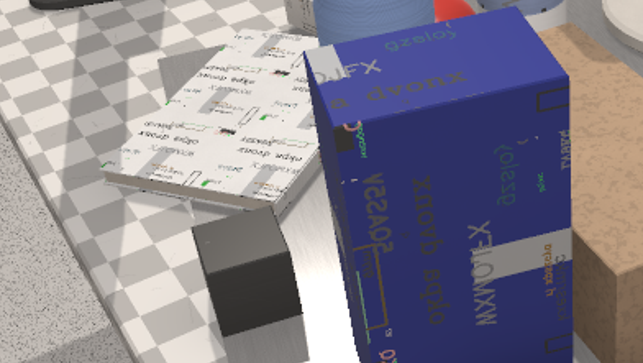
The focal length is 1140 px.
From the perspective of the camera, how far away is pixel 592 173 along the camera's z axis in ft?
1.790

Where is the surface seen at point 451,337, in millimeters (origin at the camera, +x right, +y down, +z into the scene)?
(56, 67, 489)

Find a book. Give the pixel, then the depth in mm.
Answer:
(230, 130), 726 mm

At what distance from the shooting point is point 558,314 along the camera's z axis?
49.4 cm

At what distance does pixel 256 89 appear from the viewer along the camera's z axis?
76.3 cm

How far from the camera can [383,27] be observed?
0.546 m

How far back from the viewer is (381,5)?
542 millimetres

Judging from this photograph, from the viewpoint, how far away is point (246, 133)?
2.364 feet

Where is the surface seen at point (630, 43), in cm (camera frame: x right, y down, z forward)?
(20.7, -9.3, 75.6)

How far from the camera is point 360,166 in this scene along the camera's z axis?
0.431 m

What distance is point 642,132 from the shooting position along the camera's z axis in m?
0.567
